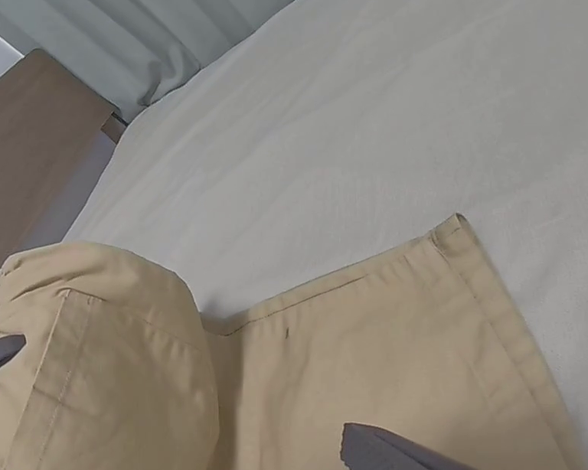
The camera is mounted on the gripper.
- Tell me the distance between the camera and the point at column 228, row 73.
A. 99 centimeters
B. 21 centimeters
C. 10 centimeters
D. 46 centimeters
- A
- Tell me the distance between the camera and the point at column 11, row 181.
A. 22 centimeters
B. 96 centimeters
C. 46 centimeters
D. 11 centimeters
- B
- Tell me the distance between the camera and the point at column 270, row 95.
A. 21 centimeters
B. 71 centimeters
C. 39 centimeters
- B
